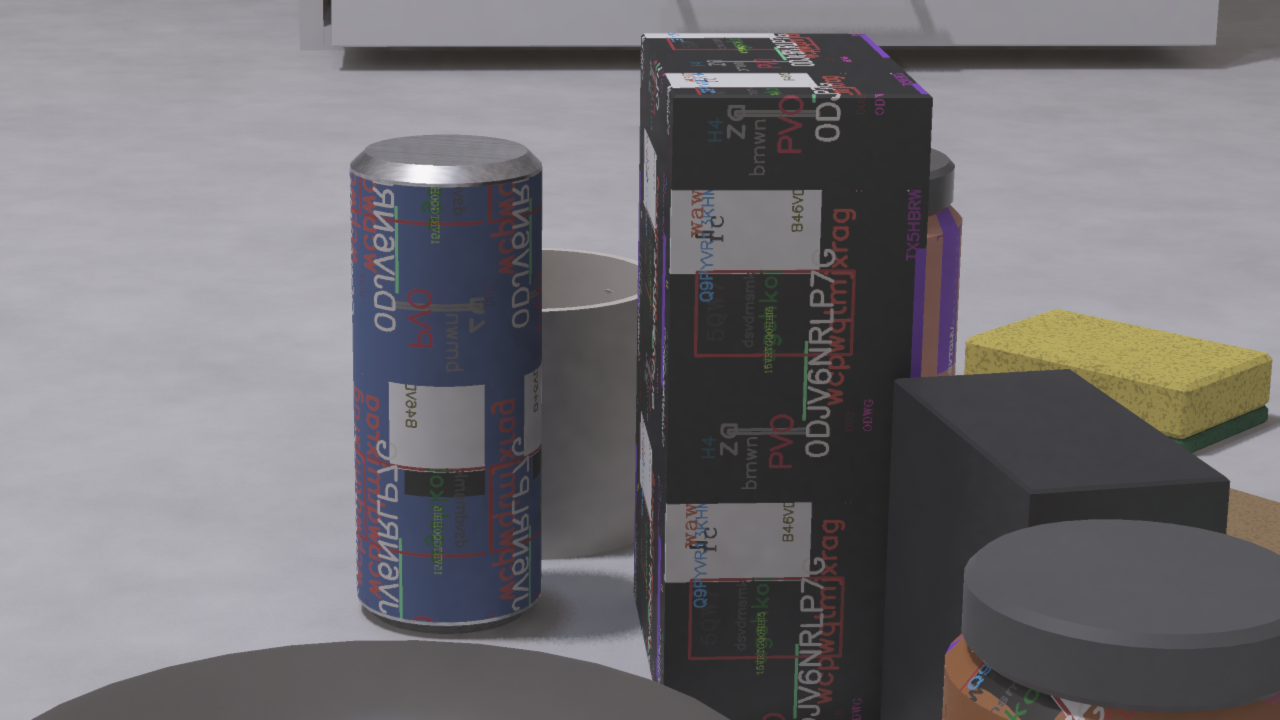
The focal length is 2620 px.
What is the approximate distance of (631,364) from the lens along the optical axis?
0.797 m

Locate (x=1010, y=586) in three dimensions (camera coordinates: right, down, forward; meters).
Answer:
(0.069, 0.042, 0.489)

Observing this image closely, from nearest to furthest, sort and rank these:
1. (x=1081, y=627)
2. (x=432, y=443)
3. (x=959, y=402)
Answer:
1. (x=1081, y=627)
2. (x=959, y=402)
3. (x=432, y=443)

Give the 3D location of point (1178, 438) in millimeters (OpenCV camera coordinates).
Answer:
(186, 27, 906)

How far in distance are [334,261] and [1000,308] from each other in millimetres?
295

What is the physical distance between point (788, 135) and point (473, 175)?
10.5cm

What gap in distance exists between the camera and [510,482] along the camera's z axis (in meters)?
0.730

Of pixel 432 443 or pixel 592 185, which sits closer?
pixel 432 443

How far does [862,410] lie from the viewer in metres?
0.655

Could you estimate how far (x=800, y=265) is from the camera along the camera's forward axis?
0.644 meters

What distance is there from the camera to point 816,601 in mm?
668

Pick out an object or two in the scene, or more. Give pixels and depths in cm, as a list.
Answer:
- box (773, 362): 65.0 cm
- can (447, 380): 71.4 cm

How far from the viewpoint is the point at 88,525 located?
2.700ft

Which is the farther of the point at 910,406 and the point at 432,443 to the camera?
the point at 432,443

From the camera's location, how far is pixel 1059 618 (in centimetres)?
47.3

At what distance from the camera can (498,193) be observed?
70.5 centimetres

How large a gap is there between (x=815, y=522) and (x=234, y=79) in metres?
1.030

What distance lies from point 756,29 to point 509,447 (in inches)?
38.47
